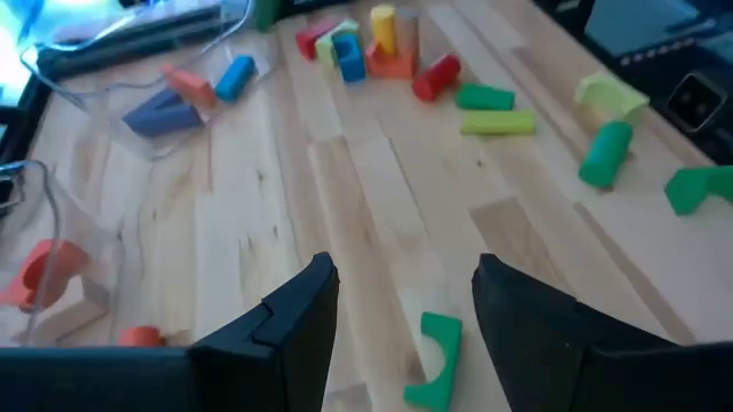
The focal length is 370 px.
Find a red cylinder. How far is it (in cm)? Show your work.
Location: (431, 81)
Edge pixels: (417, 96), (456, 57)
Size in the image = √((456 − 417)² + (96 − 57)²) = 55 px
Physical size ≈ 6.7 cm
Distance = focal length × physical size / size in the image = 370 × 6.7 / 55 = 45.1 cm
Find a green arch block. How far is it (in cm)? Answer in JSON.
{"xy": [428, 395], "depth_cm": 25.5}
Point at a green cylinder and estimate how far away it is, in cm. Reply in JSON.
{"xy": [604, 159], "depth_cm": 32.8}
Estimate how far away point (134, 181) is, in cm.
42.8
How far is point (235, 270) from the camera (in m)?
0.344
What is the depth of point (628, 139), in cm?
34.2
